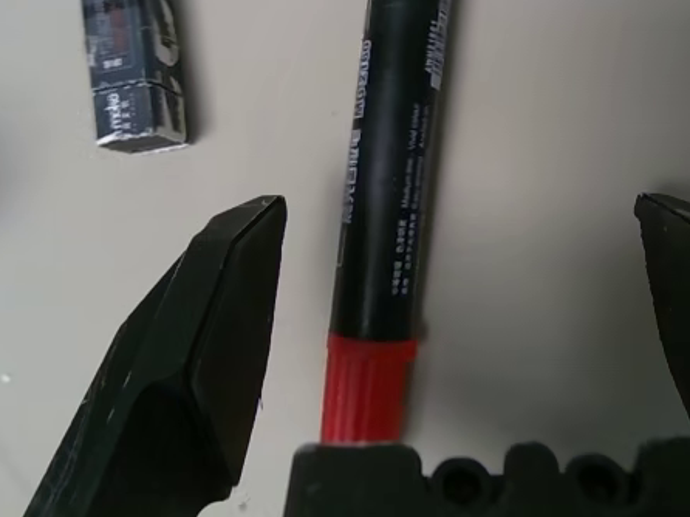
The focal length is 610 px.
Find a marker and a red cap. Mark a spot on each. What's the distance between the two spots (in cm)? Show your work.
Marker: pixel (404, 34), depth ≈ 12.8 cm
Red cap: pixel (367, 369), depth ≈ 12.5 cm
Difference across the image ≈ 7.0 cm
Depth difference = 12.8 − 12.5 = 0.3 cm
Straight-line distance = √(difference across the image² + depth difference²) = √(7.0² + 0.3²) = 7.0 cm
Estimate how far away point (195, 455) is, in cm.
8.4
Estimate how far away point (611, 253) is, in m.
0.131
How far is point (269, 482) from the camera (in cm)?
13.8
